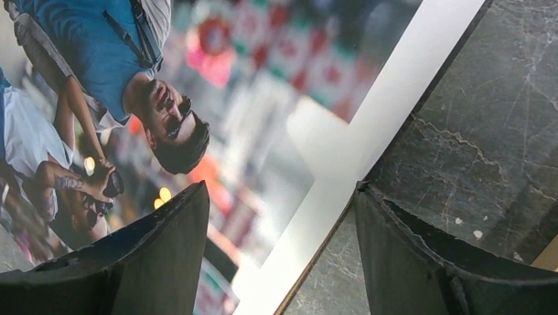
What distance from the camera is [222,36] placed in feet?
0.578

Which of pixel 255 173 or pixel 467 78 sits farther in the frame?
pixel 255 173

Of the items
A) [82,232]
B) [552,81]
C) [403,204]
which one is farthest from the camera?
[82,232]

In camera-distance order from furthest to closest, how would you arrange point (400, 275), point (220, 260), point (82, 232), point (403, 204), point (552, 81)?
1. point (82, 232)
2. point (220, 260)
3. point (403, 204)
4. point (552, 81)
5. point (400, 275)

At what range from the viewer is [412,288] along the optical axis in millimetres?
83

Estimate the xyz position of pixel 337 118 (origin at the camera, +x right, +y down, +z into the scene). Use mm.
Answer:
(23, -16, 155)

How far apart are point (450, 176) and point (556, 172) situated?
31 millimetres

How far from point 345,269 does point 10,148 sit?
0.270 metres

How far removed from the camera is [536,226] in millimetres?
126

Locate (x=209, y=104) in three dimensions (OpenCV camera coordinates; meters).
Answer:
(-0.033, -0.025, 0.188)

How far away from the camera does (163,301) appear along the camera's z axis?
3.75 inches

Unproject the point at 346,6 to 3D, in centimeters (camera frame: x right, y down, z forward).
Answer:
(2.5, -5.6, 14.5)

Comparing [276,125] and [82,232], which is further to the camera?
[82,232]

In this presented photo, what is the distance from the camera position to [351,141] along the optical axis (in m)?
0.153

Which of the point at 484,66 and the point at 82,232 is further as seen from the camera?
the point at 82,232

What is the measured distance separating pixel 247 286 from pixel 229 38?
118 mm

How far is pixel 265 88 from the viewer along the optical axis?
0.170 meters

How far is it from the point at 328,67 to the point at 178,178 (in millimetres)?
101

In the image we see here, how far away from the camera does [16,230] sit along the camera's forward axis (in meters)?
0.315

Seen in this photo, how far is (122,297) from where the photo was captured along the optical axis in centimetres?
7.1

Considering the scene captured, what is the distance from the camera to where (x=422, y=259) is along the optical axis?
78mm

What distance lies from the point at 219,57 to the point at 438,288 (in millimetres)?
142

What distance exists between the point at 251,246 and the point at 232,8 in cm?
10.9
